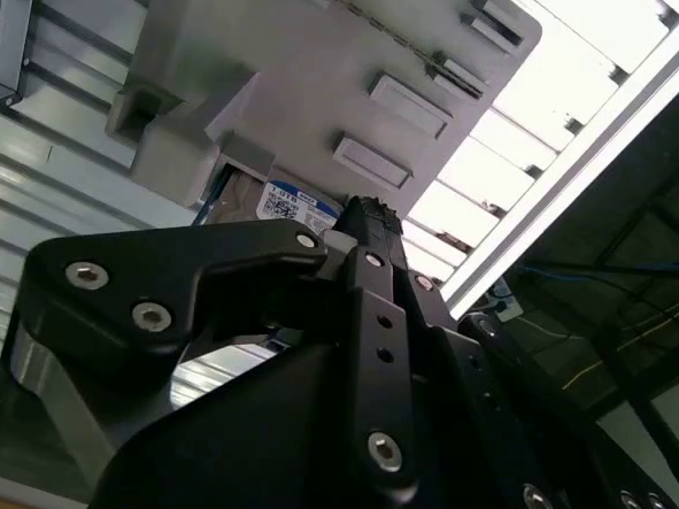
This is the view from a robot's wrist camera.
Does the gap between the lens and pixel (278, 456) exceed 3.9 centimetres? Answer yes or no. Yes
How far into the scene is pixel (521, 203), counting from the camera? Answer in cm. 35.3 centimetres from the camera.
How far off is pixel (346, 271) from whoever took this picture? Answer in cm. 11.2 centimetres or so.
From the camera, how far is pixel (377, 118)? Answer in cm. Somewhere near 30.9 centimetres.
How far from the camera would you say pixel (554, 401) is? Answer in cm. Roughly 10.1 centimetres from the viewpoint.
Would you say pixel (432, 208) or pixel (596, 326) is farther from the camera? Looks like pixel (596, 326).
